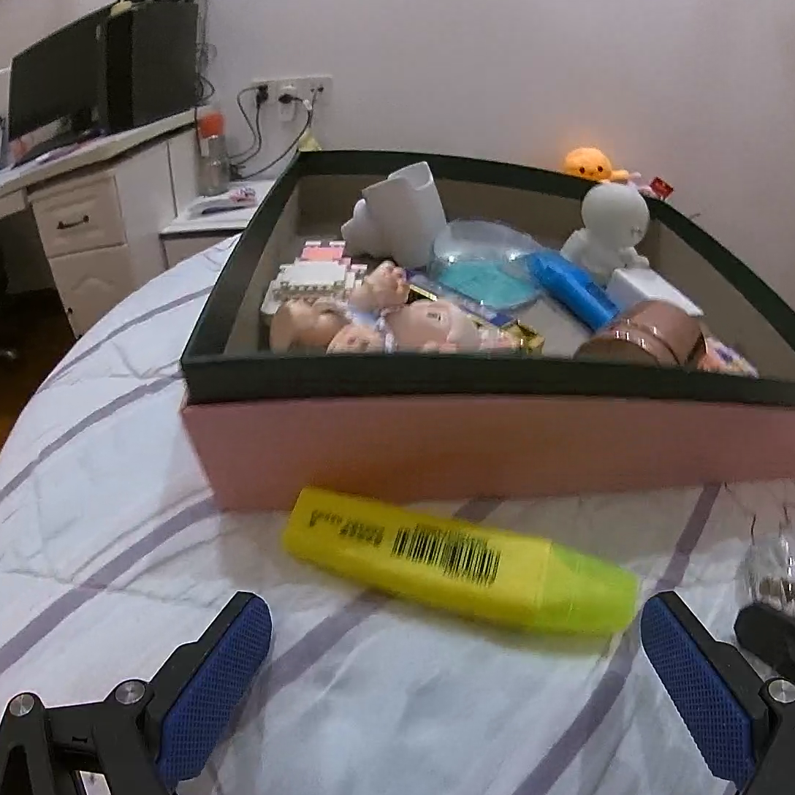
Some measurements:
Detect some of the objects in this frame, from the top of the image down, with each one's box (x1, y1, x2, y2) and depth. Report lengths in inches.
orange plush toy: [563, 147, 631, 182]; 37.2 in
white figurine: [561, 182, 650, 286]; 8.7 in
clear plastic container: [429, 220, 540, 311]; 8.7 in
white drawer cabinet: [162, 233, 232, 268]; 35.3 in
blue tube: [525, 250, 620, 332]; 8.8 in
baby doll: [348, 261, 409, 315]; 5.1 in
brown round container: [575, 300, 704, 367]; 5.8 in
baby doll: [269, 300, 349, 354]; 4.2 in
baby doll: [386, 300, 480, 352]; 5.4 in
baby doll: [327, 322, 385, 354]; 4.2 in
yellow highlighter: [283, 487, 638, 636]; 4.5 in

